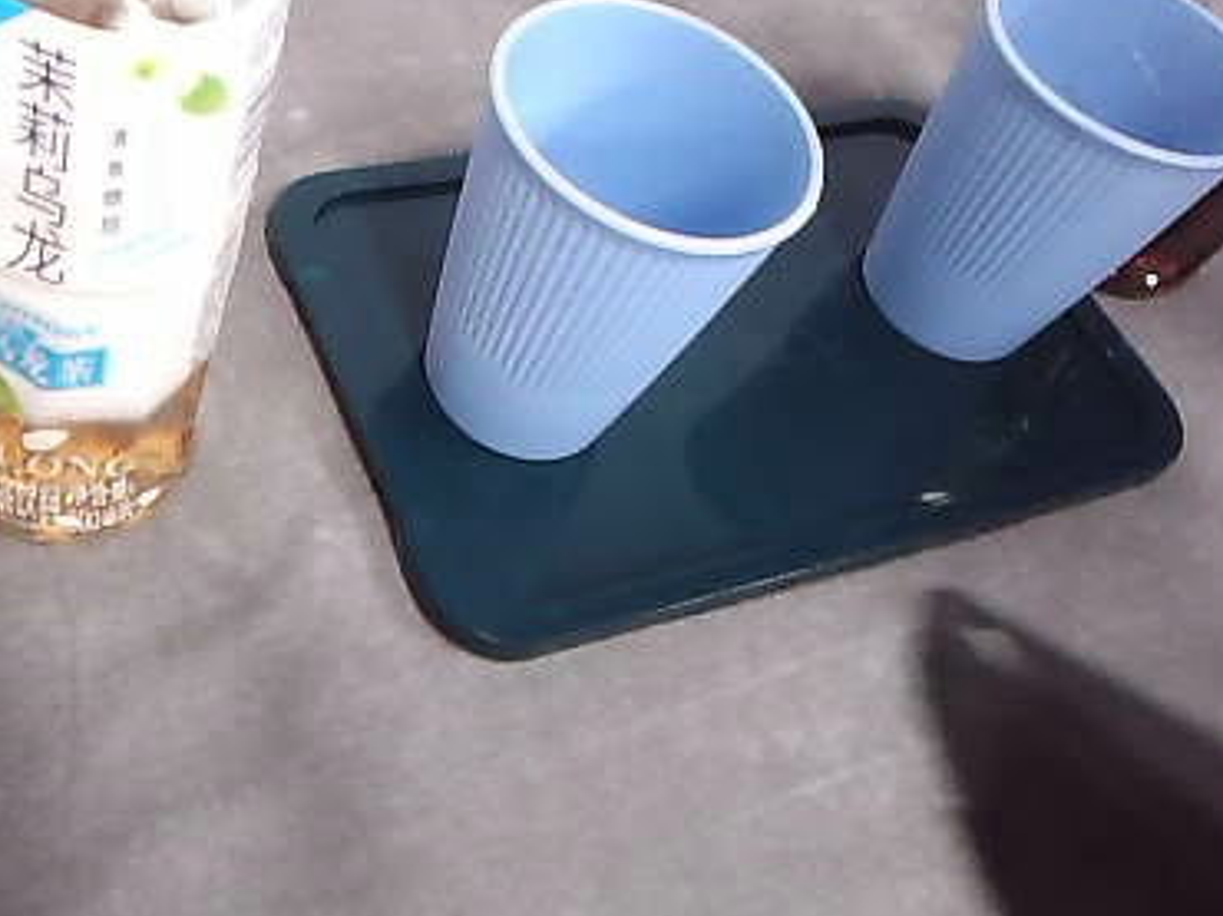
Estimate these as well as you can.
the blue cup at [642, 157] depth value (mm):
399
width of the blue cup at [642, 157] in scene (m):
0.07
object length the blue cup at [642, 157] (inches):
5
